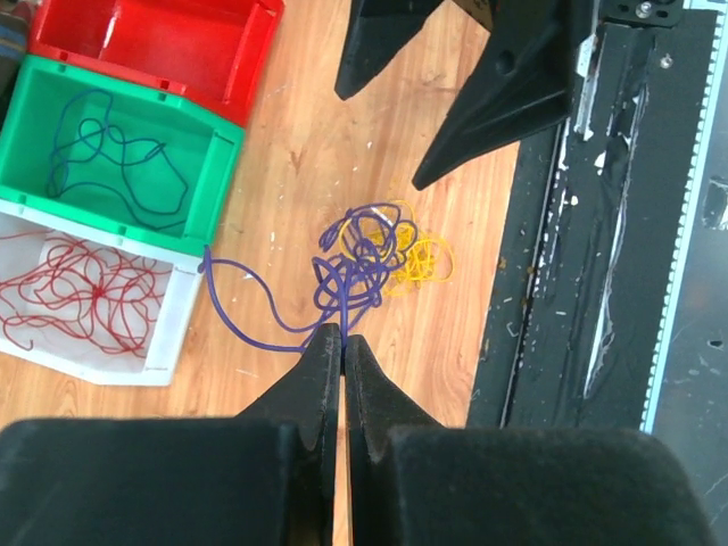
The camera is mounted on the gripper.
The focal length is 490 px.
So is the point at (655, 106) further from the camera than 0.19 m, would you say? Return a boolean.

true

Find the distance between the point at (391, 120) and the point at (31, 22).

approximately 0.314 m

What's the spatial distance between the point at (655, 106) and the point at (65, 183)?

approximately 0.560 m

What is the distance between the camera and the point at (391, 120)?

approximately 0.466 m

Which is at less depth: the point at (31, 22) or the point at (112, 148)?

the point at (31, 22)

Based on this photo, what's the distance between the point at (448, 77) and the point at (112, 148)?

approximately 0.329 m

